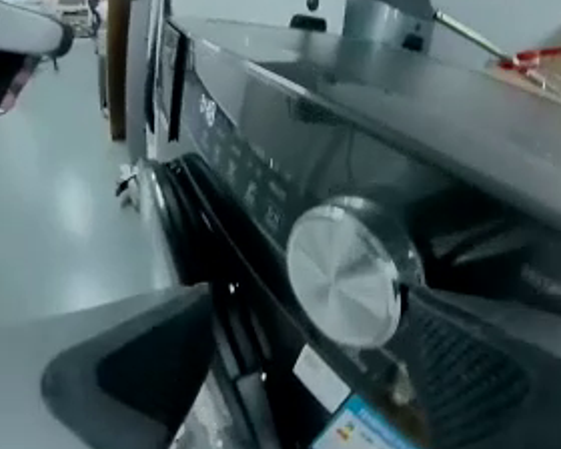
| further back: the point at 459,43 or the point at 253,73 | the point at 459,43 |
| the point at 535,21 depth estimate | 823 mm |
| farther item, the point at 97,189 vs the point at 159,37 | the point at 97,189 |
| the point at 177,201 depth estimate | 285 mm |
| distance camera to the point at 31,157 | 1445 mm |
